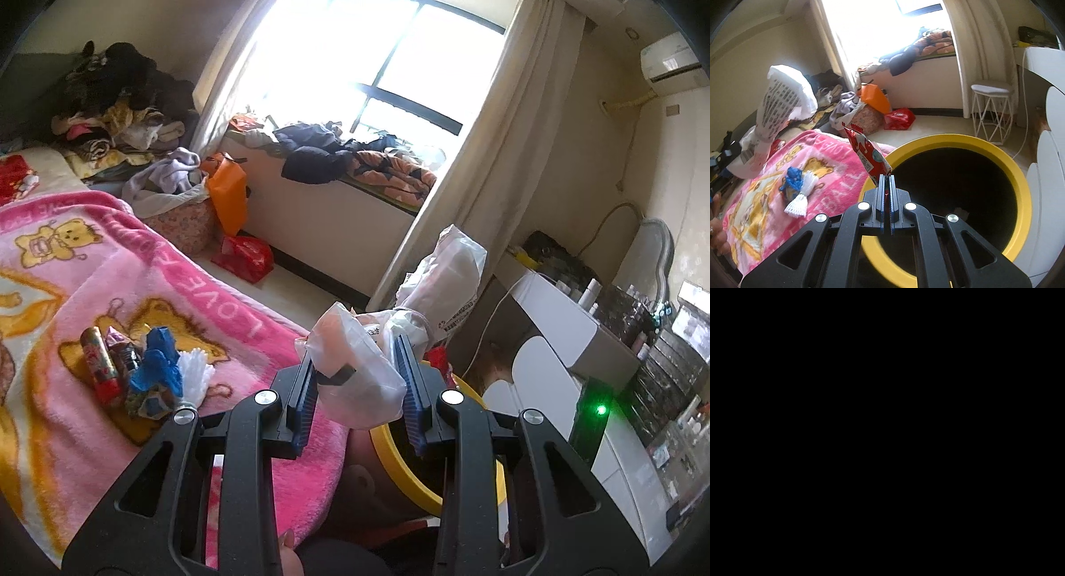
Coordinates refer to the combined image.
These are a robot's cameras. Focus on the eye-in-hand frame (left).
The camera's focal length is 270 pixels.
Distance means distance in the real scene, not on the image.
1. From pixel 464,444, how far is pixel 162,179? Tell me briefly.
distance from pixel 464,444 to pixel 162,179 is roughly 151.0 cm
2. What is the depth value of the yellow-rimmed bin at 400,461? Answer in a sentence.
From where the picture was taken, the yellow-rimmed bin at 400,461 is about 23.3 cm away.
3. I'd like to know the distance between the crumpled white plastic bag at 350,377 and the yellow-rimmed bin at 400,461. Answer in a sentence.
The 3D distance between the crumpled white plastic bag at 350,377 and the yellow-rimmed bin at 400,461 comes to 20.9 cm.
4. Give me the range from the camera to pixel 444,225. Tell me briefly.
The z-distance from the camera to pixel 444,225 is 127.3 cm.
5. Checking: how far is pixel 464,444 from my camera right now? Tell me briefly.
Pixel 464,444 appears at a camera distance of 5.8 cm.
